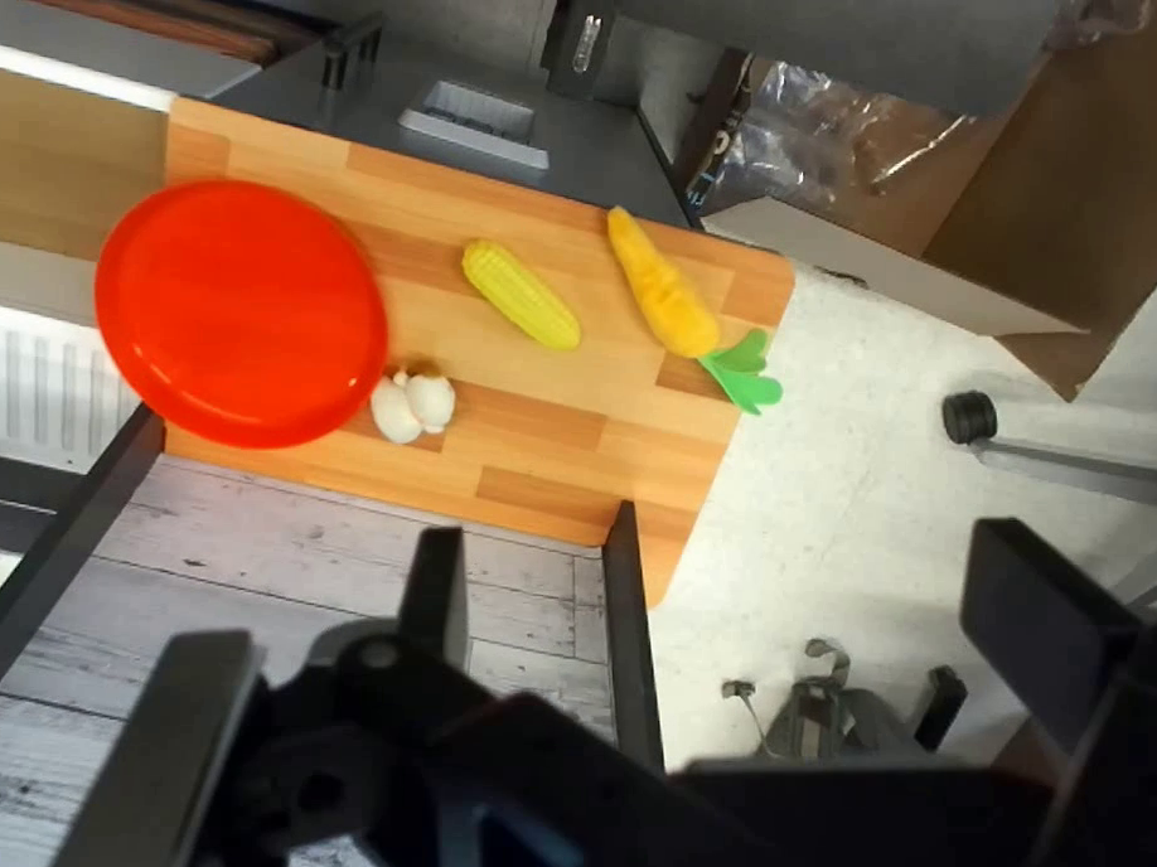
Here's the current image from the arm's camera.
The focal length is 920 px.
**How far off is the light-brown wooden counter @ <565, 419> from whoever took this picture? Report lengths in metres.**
0.639 m

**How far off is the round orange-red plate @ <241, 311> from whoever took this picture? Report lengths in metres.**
0.601 m

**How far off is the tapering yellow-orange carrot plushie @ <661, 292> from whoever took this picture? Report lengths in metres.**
0.567 m

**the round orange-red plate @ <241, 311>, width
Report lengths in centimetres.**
18.2 cm

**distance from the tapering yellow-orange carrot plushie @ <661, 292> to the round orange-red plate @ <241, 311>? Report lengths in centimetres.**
27.1 cm

